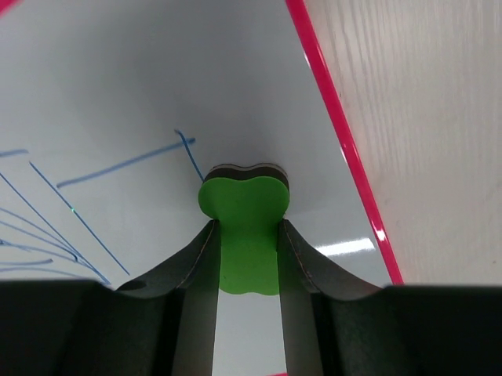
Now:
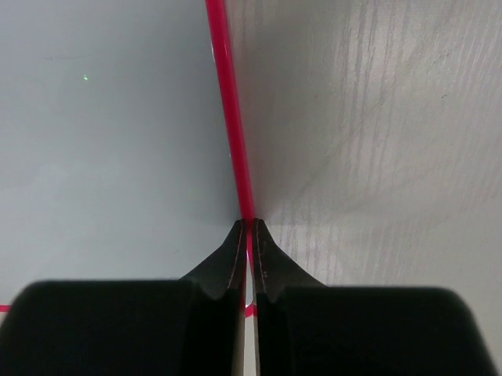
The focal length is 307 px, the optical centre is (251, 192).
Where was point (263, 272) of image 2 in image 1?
on the gripper
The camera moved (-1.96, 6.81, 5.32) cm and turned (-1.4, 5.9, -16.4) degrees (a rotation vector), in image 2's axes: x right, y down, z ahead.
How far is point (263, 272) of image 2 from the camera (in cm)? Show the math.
Match in image 1: it moves with the camera, so can't triangulate
Depth ≈ 8.4 cm
